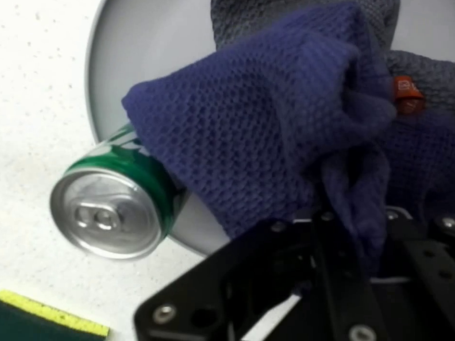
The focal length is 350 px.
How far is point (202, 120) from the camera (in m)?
0.142
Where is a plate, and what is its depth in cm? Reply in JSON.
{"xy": [150, 36], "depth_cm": 22.7}
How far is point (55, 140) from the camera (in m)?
0.265
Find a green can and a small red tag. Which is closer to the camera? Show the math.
Green can: at (119, 197), depth ≈ 16.0 cm
Small red tag: at (409, 97), depth ≈ 20.6 cm
Compare the depths: 16.0 < 20.6
Closer: green can
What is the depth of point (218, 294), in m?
0.089
